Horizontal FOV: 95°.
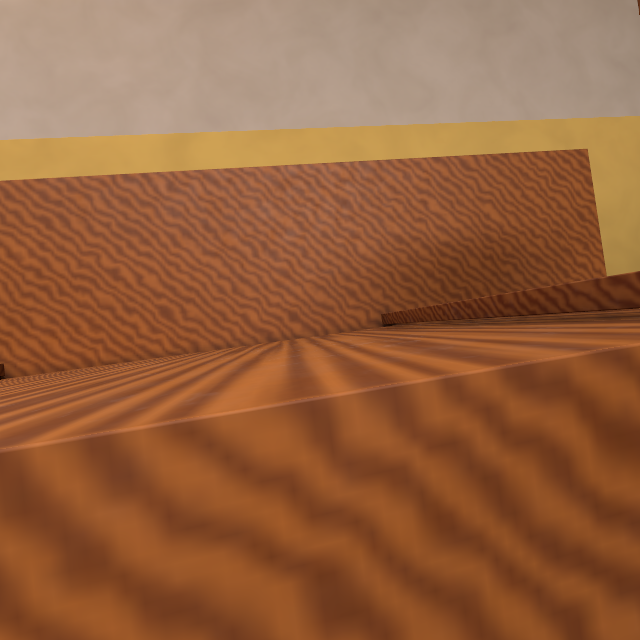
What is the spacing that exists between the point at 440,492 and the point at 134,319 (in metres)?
1.08

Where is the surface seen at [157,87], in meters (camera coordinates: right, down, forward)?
(-0.873, -1.249, 1.573)

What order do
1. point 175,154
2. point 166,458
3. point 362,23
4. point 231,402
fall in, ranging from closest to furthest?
point 166,458
point 231,402
point 175,154
point 362,23

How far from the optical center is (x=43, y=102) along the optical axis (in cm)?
149.5

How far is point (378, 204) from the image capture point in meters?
1.12

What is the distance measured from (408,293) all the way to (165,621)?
1.10 m

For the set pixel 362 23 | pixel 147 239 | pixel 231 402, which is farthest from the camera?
pixel 362 23

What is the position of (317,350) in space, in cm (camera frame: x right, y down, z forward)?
(-0.4, 4.6, 44.4)

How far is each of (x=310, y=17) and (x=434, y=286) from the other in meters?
1.79

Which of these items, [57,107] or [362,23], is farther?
[362,23]

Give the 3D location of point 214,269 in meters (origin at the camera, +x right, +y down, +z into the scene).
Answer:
(-0.371, -0.178, 1.031)

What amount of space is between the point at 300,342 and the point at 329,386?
0.59 meters

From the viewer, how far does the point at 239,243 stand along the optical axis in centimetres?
104.6

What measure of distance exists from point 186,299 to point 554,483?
3.439 ft

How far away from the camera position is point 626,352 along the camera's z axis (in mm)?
181

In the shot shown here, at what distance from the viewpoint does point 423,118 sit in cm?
177.5

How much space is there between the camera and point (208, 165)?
1.49 m

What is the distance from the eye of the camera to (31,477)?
13.5 centimetres

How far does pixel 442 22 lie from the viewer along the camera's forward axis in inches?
71.52

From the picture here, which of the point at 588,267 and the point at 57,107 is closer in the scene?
the point at 588,267

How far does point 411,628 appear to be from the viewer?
15.6cm

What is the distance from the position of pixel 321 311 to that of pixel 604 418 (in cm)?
91.9

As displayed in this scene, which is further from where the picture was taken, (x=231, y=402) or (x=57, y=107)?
(x=57, y=107)
